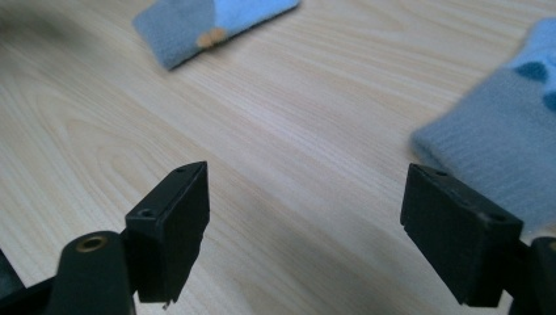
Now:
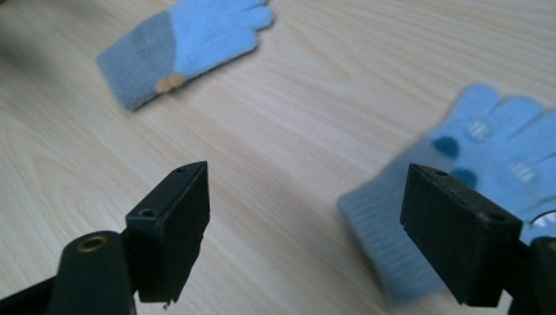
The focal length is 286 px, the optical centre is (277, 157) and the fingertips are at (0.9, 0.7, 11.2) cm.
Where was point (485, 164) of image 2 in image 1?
out of view
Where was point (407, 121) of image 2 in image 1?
[473, 60]
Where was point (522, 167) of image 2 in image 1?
out of view
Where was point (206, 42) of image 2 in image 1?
[246, 2]
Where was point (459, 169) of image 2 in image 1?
[552, 93]
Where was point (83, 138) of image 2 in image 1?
[117, 99]
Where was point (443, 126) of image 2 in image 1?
[521, 57]
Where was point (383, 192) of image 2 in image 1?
[467, 120]
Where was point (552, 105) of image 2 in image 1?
out of view
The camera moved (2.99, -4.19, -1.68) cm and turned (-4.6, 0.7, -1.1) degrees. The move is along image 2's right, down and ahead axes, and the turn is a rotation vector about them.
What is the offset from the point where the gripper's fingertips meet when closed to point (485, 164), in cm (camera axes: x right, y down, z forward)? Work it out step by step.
Same point in image 1: out of view, so can't triangulate
Depth by eye ≈ 14.0 cm
Right of the camera = (x - centre x) * depth / focal length = (485 - 277) * 14.0 / 286 = 10.2 cm
Down from the camera = (y - centre y) * depth / focal length = (164 - 157) * 14.0 / 286 = 0.3 cm
Offset = (right, down, depth) - fingertips = (10.2, 0.3, 14.0) - (0.9, 0.7, 11.2) = (9.3, -0.4, 2.8) cm
If I closed now, would that point be between the fingertips? no
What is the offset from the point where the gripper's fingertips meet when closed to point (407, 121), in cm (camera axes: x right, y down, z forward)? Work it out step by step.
Same point in image 1: (473, 60)
Lens distortion: small
Without the rotation = (473, 60) rotated by (4.6, -0.7, 1.1) degrees = (476, 38)
Disparity in y = 38 - 121 = -83 px
Pixels from centre = 38 - 157 = -119 px
Depth = (focal length * move down - pixels from centre * move ahead) / disparity = (286 * (-4.19) - (-119) * (-1.68)) / (-83) = (-1198.34 - 199.92) / (-83) = -1398.26 / (-83) = 16.8 cm
Right of the camera = (x - centre x) * depth / focal length = (407 - 277) * 16.8 / 286 = 7.6 cm
Down from the camera = (y - centre y) * depth / focal length = (121 - 157) * 16.8 / 286 = -2.1 cm
Offset = (right, down, depth) - fingertips = (7.6, -2.1, 16.8) - (0.9, 0.7, 11.2) = (6.7, -2.8, 5.6) cm
If I closed now, would that point be between the fingertips? no
